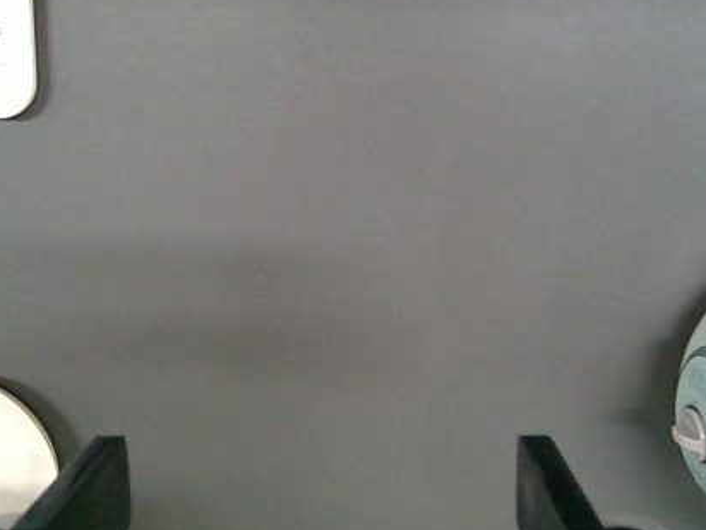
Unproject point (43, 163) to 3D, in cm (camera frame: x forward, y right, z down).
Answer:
(59.2, -27.9, -9.2)

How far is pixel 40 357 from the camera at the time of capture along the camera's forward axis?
646mm

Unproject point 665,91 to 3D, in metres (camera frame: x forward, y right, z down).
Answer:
(0.514, 0.247, -0.137)

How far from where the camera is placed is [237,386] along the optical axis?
0.628 m

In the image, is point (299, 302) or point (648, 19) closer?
point (648, 19)

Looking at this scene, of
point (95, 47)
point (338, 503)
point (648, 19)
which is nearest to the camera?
point (648, 19)

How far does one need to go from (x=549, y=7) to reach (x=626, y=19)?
0.060m

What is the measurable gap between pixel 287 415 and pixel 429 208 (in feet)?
0.778

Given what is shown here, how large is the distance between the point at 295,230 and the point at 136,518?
34.7cm

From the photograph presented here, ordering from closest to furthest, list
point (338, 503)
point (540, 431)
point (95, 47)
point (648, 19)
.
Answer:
point (648, 19)
point (95, 47)
point (540, 431)
point (338, 503)

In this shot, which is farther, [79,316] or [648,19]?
[79,316]

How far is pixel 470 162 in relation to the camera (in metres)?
0.547

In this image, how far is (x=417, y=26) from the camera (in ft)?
1.714

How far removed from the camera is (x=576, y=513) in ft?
0.388

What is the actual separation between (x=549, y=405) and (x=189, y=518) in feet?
1.211

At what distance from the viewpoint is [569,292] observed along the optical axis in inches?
22.31

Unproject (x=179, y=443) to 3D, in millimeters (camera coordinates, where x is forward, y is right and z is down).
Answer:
(652, -168, 172)

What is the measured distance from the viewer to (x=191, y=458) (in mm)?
655

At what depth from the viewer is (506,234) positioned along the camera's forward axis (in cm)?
56.0

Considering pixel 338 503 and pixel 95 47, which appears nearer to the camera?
pixel 95 47

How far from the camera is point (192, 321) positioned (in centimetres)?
61.6

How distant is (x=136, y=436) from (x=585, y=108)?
0.511 m

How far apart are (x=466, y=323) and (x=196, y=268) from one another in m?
0.247
